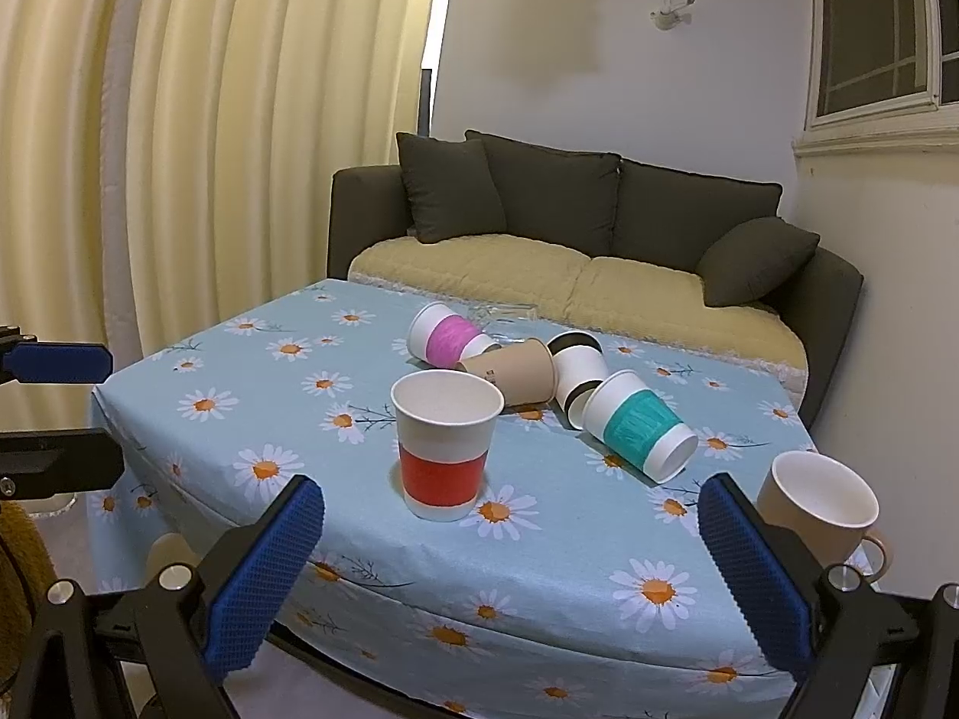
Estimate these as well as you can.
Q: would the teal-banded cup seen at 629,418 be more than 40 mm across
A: Yes.
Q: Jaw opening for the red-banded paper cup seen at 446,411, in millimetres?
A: 58 mm.
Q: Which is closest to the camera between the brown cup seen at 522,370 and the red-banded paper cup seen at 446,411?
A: The red-banded paper cup.
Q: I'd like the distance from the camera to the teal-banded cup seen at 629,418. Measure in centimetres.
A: 39 cm.
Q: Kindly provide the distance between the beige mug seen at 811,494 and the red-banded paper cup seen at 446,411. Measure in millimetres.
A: 284 mm.
